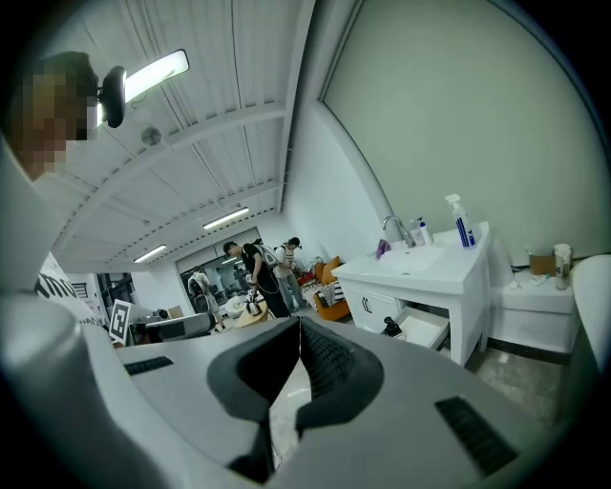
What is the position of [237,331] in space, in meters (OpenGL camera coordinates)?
(-0.043, -0.056, -0.083)

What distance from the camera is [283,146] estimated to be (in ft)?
6.540

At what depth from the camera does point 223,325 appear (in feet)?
9.810

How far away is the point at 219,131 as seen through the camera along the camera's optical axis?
4.063 feet

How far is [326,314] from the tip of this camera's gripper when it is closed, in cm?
163.9

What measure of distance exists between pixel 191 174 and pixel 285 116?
167.4 cm

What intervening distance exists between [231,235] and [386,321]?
4.669 metres

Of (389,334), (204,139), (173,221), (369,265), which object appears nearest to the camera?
(389,334)

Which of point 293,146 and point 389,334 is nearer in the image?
point 389,334

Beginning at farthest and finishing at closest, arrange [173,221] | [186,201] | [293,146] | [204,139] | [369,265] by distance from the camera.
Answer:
[173,221] > [186,201] > [293,146] > [204,139] > [369,265]

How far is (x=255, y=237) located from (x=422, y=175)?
4387mm

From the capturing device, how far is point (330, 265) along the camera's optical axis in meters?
2.209

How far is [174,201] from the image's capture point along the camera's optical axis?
2118 mm

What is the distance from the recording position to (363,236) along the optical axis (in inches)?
56.87

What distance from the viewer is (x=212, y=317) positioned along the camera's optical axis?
6.89 inches

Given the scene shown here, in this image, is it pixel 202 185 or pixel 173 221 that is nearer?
pixel 202 185

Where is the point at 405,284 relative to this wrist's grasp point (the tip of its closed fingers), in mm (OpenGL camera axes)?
(419, -94, -388)

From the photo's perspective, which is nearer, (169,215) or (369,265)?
(369,265)

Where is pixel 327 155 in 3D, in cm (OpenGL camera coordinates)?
(28.1, 100.5, -139.9)

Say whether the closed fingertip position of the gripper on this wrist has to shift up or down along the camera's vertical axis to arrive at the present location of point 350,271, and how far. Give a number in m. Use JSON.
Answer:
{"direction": "down", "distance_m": 0.114}

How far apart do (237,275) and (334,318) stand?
3.589 m

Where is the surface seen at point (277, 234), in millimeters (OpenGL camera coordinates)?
(-796, 415, -4561)

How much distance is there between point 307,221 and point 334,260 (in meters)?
1.107

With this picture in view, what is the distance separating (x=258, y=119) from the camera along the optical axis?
52.66 inches

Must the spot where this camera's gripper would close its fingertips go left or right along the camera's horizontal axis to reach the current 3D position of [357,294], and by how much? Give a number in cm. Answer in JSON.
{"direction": "right", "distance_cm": 42.1}

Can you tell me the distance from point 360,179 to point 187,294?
5.608 meters

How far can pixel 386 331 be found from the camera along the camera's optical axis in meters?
0.545
